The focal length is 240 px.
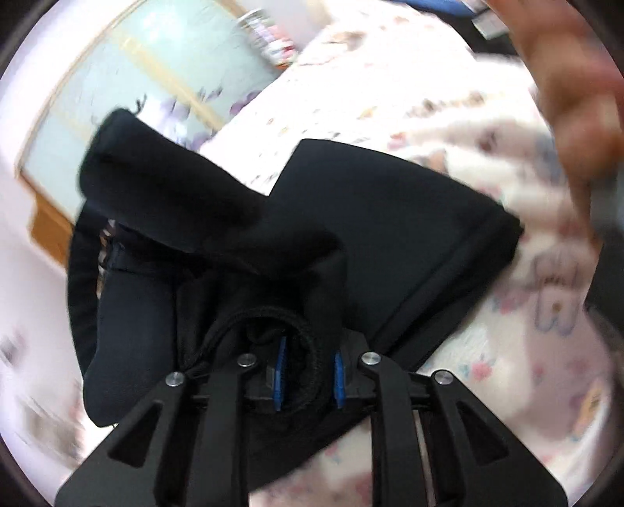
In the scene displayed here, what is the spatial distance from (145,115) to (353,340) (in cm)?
224.9

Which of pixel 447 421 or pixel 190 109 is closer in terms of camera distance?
pixel 447 421

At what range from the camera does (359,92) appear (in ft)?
0.979

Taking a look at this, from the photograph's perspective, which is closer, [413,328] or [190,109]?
[413,328]

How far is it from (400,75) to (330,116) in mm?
125

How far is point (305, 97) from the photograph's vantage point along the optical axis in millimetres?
454

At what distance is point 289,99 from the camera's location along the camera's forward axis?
55.6cm

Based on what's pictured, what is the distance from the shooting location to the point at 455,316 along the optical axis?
0.290 ft

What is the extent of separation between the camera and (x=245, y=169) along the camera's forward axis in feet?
1.309

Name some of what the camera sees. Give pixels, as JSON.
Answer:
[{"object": "pants", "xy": [374, 234]}, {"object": "bed cover", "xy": [527, 351]}]

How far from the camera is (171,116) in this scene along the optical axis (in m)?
1.500

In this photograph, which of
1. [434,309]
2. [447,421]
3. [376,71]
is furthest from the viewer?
[376,71]

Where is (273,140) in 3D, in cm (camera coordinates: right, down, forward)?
(-7.1, -21.4, 40.5)

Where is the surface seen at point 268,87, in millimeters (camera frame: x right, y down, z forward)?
(-184, -726, 842)

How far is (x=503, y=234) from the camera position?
0.086 metres

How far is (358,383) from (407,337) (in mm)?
42

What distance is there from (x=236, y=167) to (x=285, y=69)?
1.667 meters

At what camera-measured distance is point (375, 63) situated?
331 millimetres
